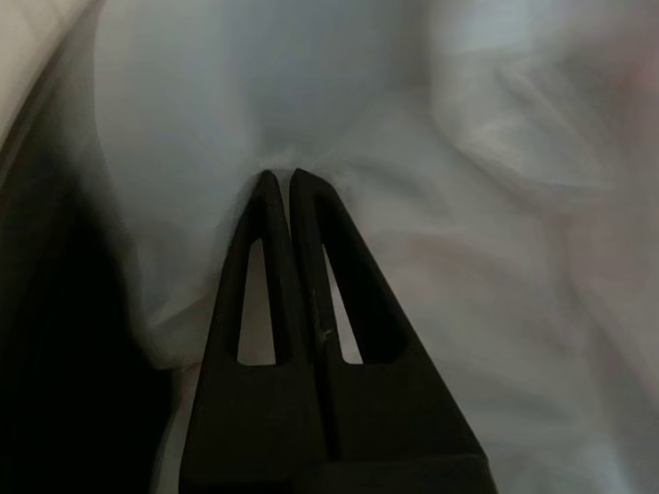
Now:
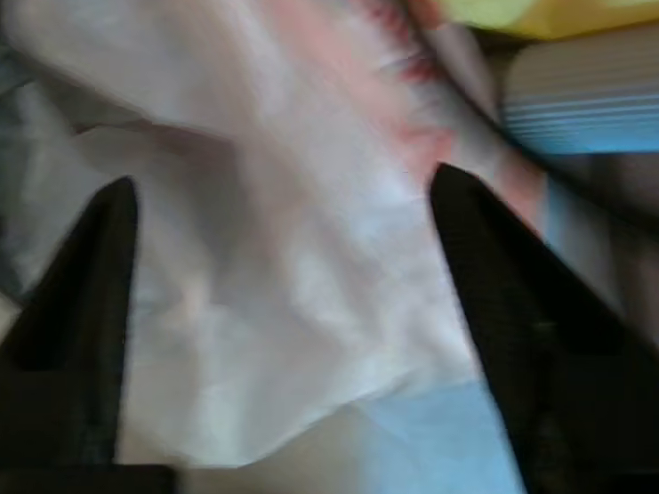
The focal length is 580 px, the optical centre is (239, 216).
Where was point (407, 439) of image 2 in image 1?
out of view
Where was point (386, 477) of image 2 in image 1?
out of view
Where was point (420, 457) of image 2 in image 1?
out of view
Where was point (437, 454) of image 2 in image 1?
out of view
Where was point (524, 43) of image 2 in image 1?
out of view
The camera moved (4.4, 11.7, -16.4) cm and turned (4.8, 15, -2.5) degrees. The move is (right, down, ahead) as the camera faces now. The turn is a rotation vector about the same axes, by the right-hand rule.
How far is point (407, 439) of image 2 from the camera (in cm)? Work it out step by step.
In image 1: out of view, so can't triangulate
Depth by eye: about 79.0 cm
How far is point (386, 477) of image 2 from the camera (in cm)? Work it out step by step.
In image 1: out of view, so can't triangulate
Depth by eye: about 77.6 cm
